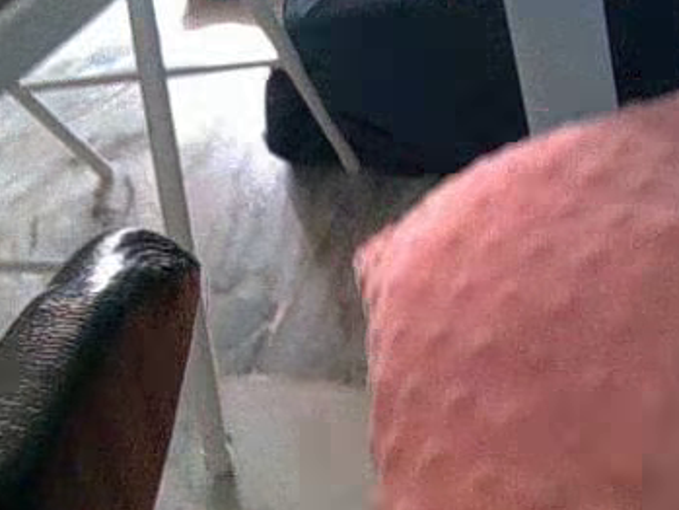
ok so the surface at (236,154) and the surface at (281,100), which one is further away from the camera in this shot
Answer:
the surface at (236,154)
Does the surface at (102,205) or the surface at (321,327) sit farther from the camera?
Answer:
the surface at (102,205)
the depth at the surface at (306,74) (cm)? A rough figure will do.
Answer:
84 centimeters
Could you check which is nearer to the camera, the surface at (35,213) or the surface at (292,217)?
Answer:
the surface at (292,217)
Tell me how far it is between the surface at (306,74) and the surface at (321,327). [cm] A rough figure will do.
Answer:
27 centimeters
